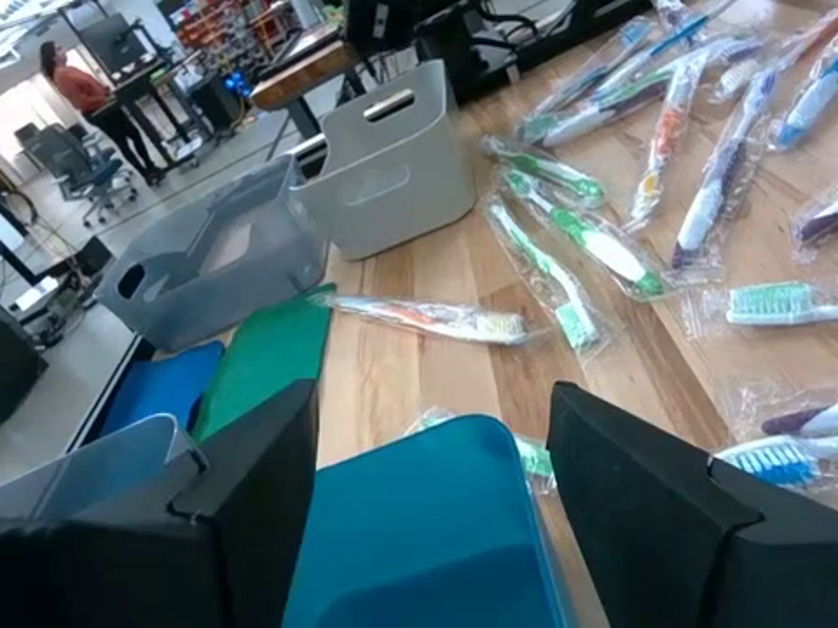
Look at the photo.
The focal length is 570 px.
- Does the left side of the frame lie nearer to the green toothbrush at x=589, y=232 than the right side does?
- No.
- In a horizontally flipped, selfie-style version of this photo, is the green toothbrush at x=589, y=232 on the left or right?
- Left.
